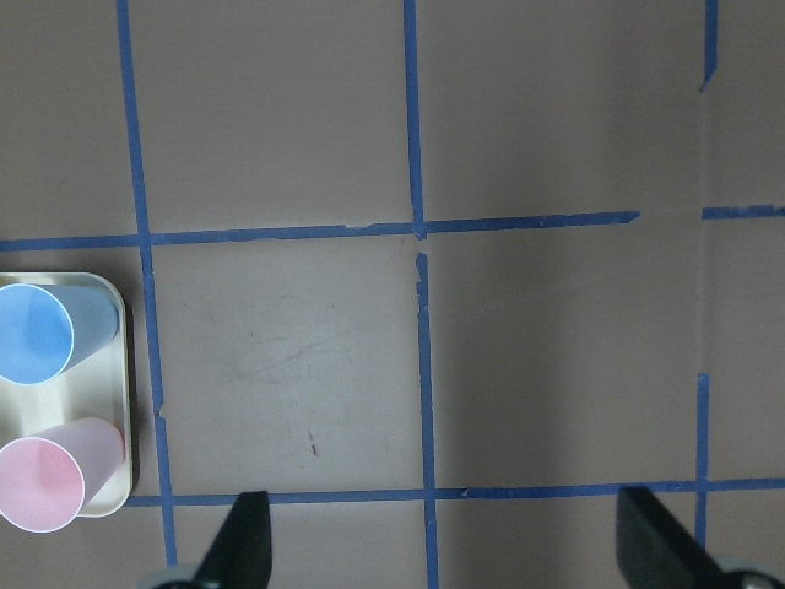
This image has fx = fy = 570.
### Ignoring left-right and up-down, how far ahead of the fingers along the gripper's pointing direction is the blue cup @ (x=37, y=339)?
312 mm

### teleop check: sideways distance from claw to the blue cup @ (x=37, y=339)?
Left 315 mm

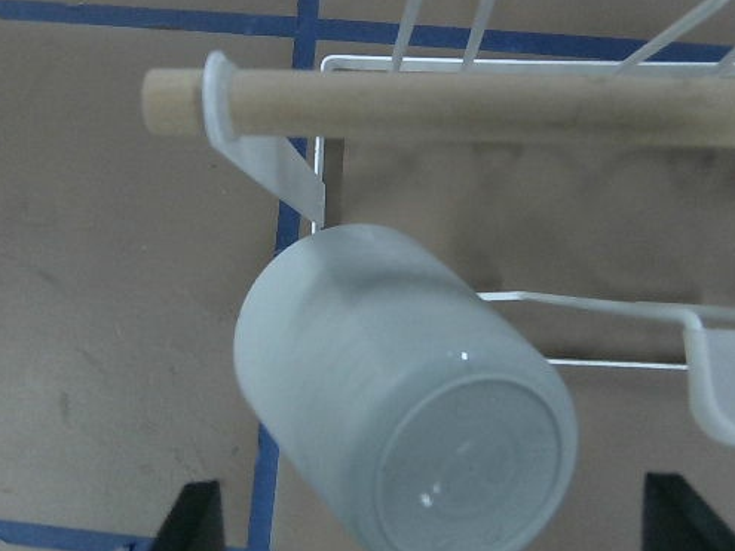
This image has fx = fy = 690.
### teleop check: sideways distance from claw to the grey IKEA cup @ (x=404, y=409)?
Left 6 mm

